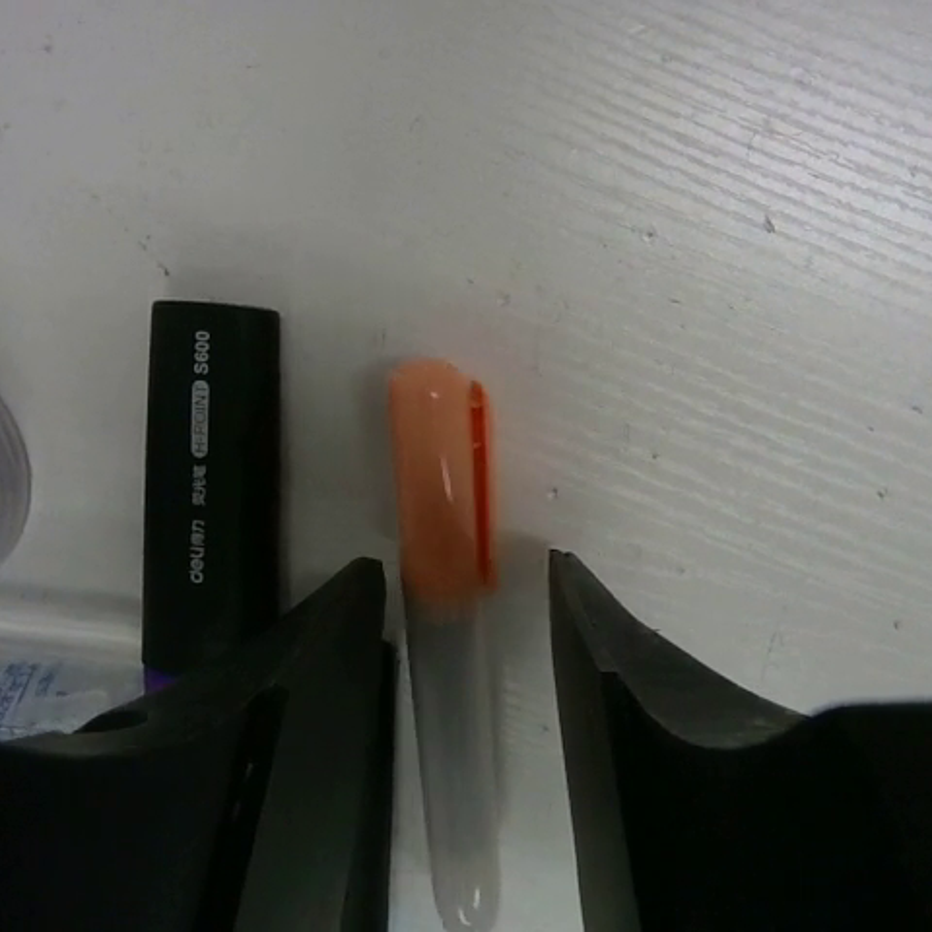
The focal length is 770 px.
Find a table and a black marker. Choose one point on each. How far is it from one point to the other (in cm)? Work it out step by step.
Table: at (800, 233), depth ≈ 13.8 cm
Black marker: at (216, 466), depth ≈ 14.3 cm
Gap across the image ≈ 11.5 cm
Depth gap = 14.3 − 13.8 = 0.5 cm
Distance = √(gap across the image² + depth gap²) = √(11.5² + 0.5²) = 11.5 cm
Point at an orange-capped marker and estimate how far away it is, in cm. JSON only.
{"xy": [441, 486], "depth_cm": 14.3}
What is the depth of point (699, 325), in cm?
14.3
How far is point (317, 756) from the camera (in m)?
0.092
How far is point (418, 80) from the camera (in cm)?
13.6
